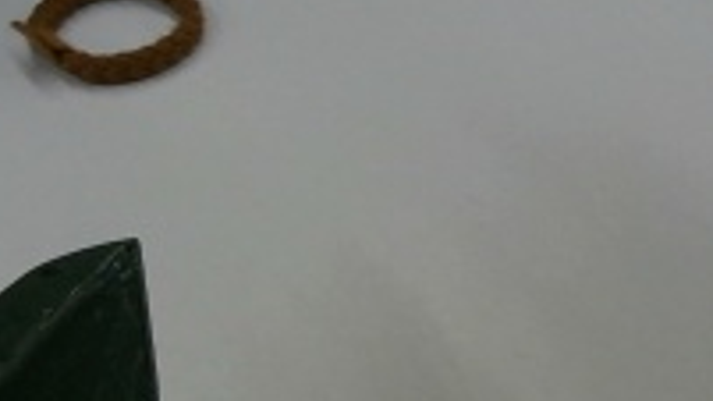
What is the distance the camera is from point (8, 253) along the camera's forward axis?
20.1cm

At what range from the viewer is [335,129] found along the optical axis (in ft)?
0.739

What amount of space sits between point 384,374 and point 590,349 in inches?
1.91

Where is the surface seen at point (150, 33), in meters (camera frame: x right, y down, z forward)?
(-0.065, -0.053, 0.256)

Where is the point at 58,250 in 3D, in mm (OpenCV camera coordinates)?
(-74, 13, 200)

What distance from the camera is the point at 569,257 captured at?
7.60 inches

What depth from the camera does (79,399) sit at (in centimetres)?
7.6

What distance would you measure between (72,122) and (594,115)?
0.152m

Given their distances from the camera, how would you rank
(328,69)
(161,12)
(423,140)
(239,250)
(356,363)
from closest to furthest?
1. (356,363)
2. (239,250)
3. (423,140)
4. (328,69)
5. (161,12)

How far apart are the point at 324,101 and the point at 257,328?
78 mm

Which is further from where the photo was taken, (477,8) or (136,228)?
(477,8)

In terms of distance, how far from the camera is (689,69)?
23.7 cm

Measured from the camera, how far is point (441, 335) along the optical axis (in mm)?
181

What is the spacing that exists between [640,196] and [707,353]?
0.159 feet

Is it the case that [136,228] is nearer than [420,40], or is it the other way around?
[136,228]

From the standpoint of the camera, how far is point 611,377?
0.561ft

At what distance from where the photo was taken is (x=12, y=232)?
20.6 cm

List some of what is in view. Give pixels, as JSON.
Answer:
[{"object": "ring", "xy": [111, 23]}]
